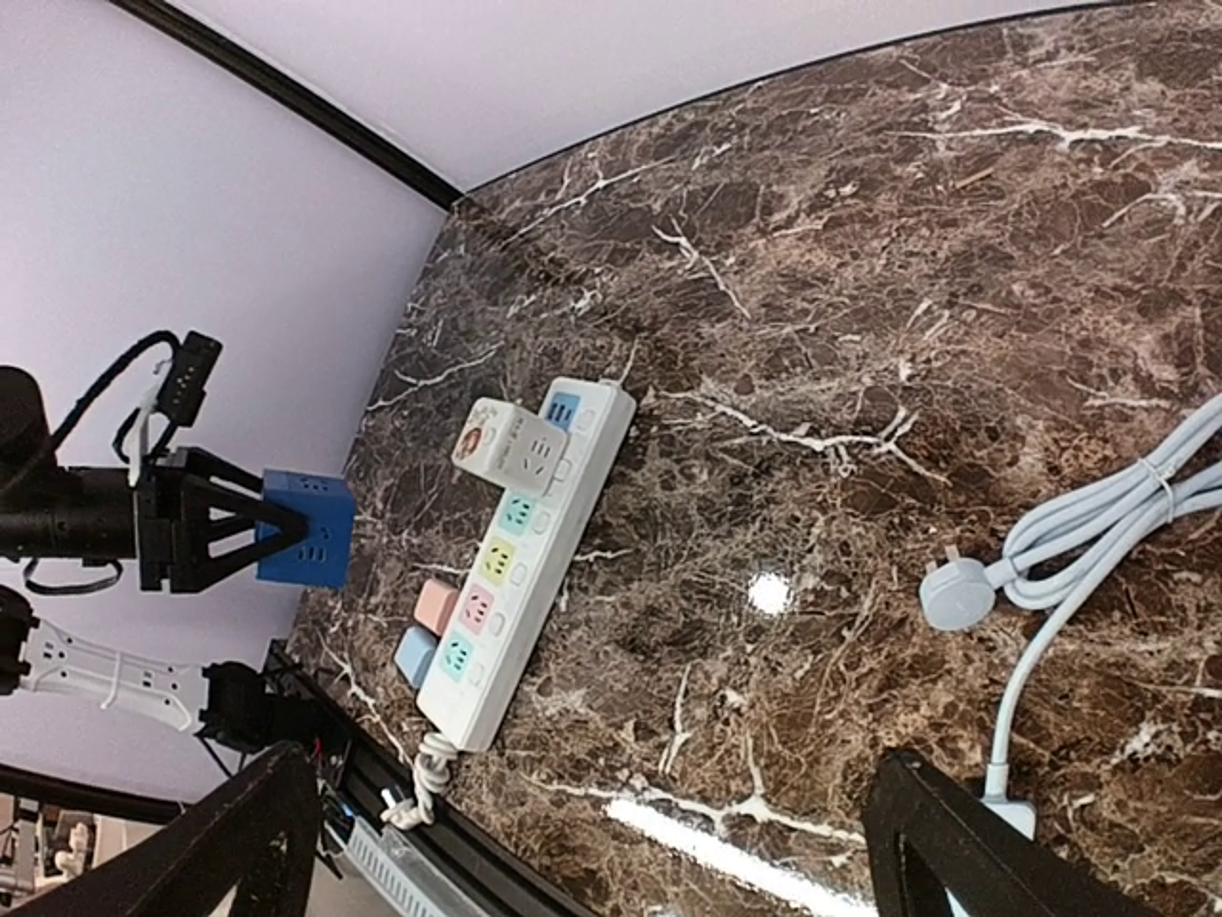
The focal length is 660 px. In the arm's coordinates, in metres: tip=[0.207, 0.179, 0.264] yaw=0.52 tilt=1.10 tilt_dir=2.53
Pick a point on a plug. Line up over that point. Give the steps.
Plug: at (957, 591)
Going straight down, the gripper lands at: (943, 755)
Gap right in the image ≈ 0.024 m
Gap up in the image ≈ 0.074 m
Image right, in the arm's axes = (cos(yaw), sin(yaw)) = (cos(0.52), sin(0.52)) = (0.868, 0.497)
Image up, in the arm's axes = (-sin(yaw), cos(yaw)) = (-0.497, 0.868)
Move = gap right * image right + gap up * image up = 0.024 * (0.868, 0.497) + 0.074 * (-0.497, 0.868) = (-0.016, 0.076) m
Target = tip + move = (0.207, 0.179) + (-0.016, 0.076) = (0.191, 0.255) m
Distance to move = sqrt((-0.016)^2 + 0.076^2) = 0.078 m
Lined up before the move (within 0.02 m)? 0.078 >= 0.02, so no
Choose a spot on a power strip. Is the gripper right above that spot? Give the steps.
Power strip: at (531, 539)
Going straight down, the gripper lands at: (943, 755)
Gap right in the image ≈ -0.263 m
Gap up in the image ≈ 0.179 m
Image right, in the arm's axes = (cos(yaw), sin(yaw)) = (cos(0.52), sin(0.52)) = (0.868, 0.497)
Image up, in the arm's axes = (-sin(yaw), cos(yaw)) = (-0.497, 0.868)
Move = gap right * image right + gap up * image up = -0.263 * (0.868, 0.497) + 0.179 * (-0.497, 0.868) = (-0.317, 0.025) m
Target = tip + move = (0.207, 0.179) + (-0.317, 0.025) = (-0.110, 0.204) m
Distance to move = sqrt((-0.317)^2 + 0.025^2) = 0.318 m
Lined up (within 0.02 m)? 0.318 >= 0.02, so no
